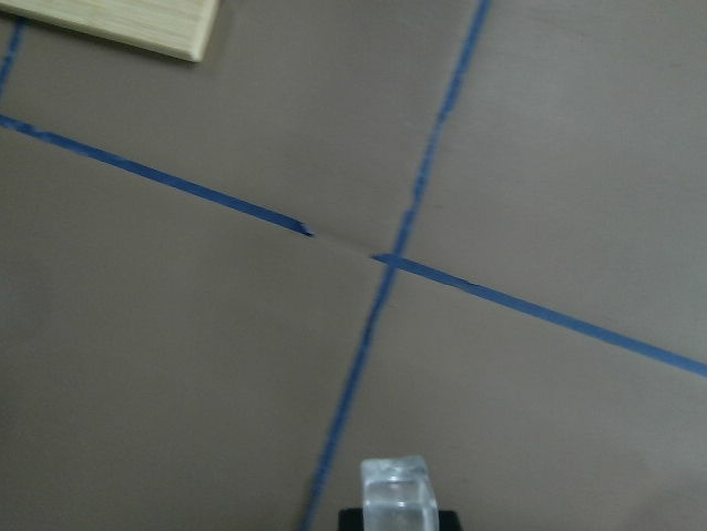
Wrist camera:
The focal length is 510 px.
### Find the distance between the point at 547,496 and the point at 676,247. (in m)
~0.234 metres

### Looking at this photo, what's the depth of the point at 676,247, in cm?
~43.0 centimetres

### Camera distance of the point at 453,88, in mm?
~449 millimetres

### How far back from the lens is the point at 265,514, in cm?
~43.5 centimetres

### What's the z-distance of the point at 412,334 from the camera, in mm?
~438 millimetres

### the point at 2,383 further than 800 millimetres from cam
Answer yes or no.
no

